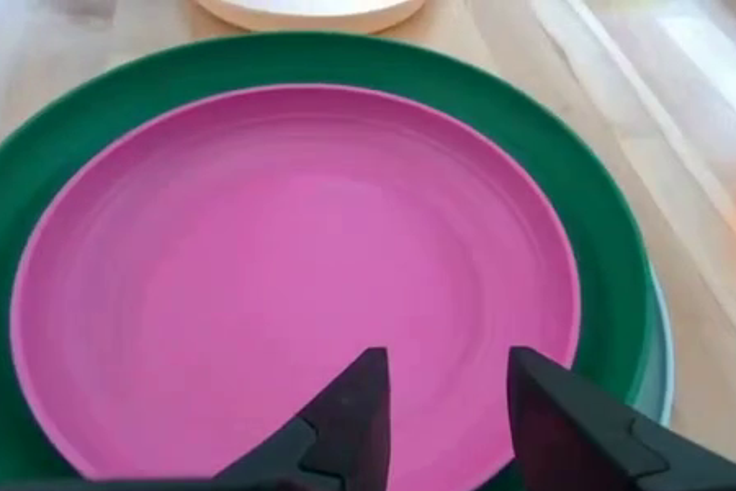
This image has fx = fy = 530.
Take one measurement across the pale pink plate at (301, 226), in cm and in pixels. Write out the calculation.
Real size: about 18.1 cm
Opposite edges: (26, 250), (574, 342)
Size in the image = sqrt((574 - 26)^2 + (342 - 250)^2) = 556 px
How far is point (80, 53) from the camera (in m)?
0.303
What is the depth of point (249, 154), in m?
0.228
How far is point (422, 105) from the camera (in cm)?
23.4
